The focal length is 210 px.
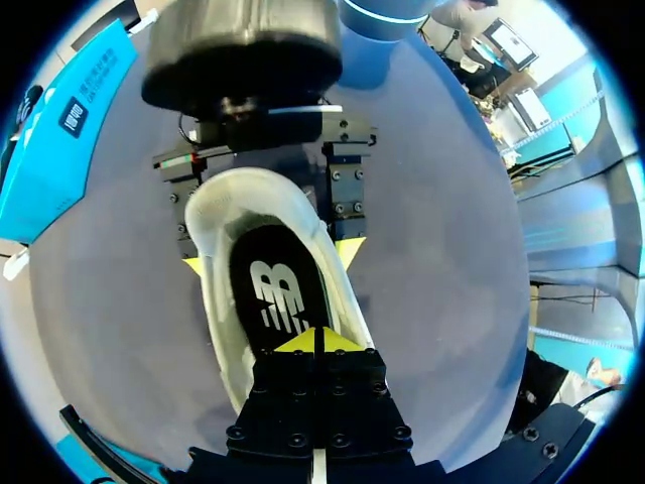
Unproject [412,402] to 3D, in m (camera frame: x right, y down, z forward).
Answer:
(0.105, 0.178, 0.178)

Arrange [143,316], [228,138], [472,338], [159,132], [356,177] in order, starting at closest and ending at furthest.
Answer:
[228,138], [356,177], [143,316], [159,132], [472,338]

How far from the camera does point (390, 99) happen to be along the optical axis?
21.4 cm

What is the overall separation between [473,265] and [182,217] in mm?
285

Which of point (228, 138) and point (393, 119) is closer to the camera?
point (228, 138)

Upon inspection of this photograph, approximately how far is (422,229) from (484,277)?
11.6cm

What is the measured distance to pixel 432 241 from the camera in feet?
0.654

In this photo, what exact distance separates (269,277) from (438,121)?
0.945ft

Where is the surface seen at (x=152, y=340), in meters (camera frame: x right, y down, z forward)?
(-0.167, 0.093, 0.148)

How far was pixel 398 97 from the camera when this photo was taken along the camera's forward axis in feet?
0.712

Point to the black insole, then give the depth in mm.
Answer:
[267, 283], 134 mm

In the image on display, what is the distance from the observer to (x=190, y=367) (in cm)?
15.2

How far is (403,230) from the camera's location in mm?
195

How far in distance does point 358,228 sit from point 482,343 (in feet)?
0.805

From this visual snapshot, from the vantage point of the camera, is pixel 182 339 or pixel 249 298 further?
pixel 182 339

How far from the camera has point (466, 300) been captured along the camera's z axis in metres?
0.199

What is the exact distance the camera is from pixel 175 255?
162mm

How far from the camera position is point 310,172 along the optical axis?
189 millimetres

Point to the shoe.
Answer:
[207, 232]
